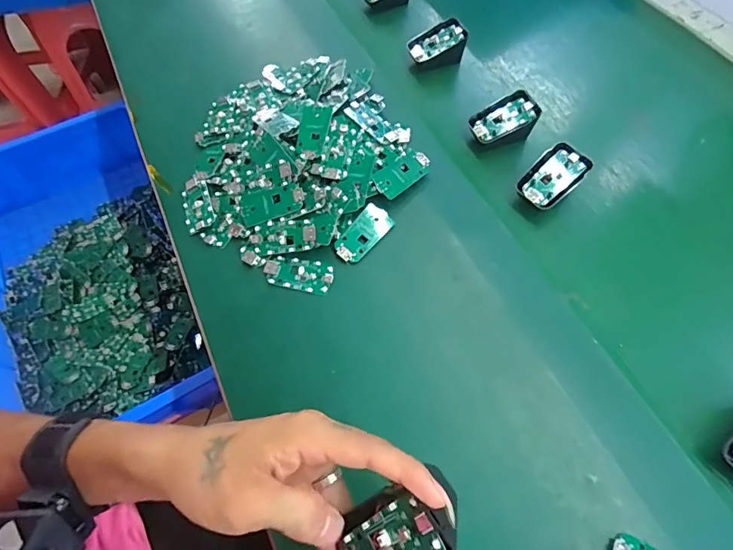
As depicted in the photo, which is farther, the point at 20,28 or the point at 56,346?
the point at 20,28

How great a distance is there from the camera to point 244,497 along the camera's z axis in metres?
0.211

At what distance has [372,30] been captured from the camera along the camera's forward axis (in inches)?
24.01

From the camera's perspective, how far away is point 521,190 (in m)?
0.428

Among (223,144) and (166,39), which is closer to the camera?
(223,144)

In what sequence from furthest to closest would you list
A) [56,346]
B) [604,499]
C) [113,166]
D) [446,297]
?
1. [113,166]
2. [56,346]
3. [446,297]
4. [604,499]

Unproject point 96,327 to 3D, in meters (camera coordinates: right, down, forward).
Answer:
(-0.467, 0.090, 0.751)

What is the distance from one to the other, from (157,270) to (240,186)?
0.474 m

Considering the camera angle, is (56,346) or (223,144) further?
(56,346)

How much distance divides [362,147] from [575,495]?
0.353 metres

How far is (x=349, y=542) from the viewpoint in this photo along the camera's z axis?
0.804 ft

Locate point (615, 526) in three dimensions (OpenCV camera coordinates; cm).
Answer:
(17.3, 17.5, 30.3)

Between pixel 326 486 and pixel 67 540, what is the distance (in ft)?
0.474

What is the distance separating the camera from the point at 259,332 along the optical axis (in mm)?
382

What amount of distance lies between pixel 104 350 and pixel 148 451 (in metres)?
0.592

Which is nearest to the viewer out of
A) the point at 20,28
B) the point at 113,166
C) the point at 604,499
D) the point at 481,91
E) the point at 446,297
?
the point at 604,499

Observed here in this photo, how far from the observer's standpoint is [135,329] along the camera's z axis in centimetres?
75.4

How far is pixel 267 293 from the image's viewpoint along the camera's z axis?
400 mm

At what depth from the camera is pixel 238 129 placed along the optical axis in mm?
476

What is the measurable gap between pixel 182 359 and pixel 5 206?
0.548 meters

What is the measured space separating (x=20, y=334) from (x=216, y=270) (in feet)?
1.863

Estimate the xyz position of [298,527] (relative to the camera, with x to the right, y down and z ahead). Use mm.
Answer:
(-33, 123, 213)

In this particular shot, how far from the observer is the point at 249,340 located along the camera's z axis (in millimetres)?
379
